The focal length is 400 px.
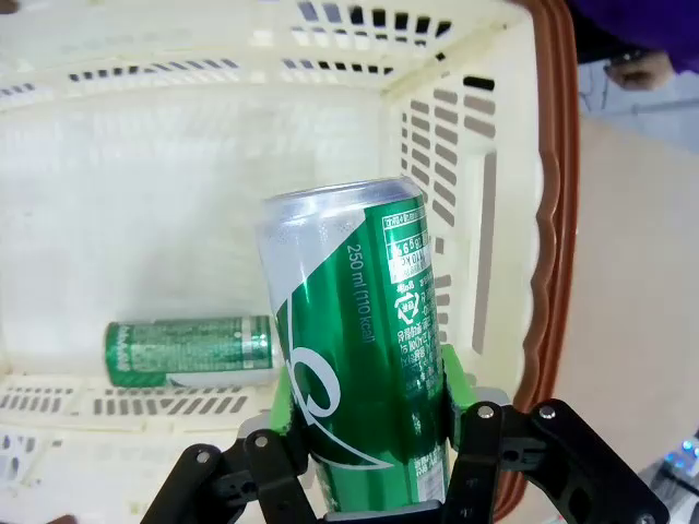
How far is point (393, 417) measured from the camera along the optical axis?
10.6 centimetres

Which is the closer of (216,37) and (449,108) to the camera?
(216,37)

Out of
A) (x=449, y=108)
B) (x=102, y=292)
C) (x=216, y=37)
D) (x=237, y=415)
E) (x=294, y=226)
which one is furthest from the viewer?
(x=102, y=292)

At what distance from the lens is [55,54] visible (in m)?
0.149

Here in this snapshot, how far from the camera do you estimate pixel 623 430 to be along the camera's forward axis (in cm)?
48.7

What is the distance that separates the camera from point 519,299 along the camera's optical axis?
0.156 metres

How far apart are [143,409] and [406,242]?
9.59 inches

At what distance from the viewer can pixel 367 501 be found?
11.1cm

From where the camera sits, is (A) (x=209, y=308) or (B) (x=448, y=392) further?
(A) (x=209, y=308)

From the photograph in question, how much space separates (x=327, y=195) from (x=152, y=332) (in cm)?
22.9

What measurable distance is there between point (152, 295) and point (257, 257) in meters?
0.093

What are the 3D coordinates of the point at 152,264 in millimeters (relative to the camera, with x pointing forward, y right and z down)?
(288, -158, -3)

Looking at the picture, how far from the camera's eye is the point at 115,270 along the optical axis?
281 millimetres

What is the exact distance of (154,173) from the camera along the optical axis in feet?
0.907

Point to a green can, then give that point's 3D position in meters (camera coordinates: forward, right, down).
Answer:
(360,360), at (0.101, 0.003, 0.024)

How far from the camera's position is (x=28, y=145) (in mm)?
241

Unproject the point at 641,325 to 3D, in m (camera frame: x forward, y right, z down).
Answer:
(0.446, 0.410, 0.081)

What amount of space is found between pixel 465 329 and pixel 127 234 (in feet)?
0.845
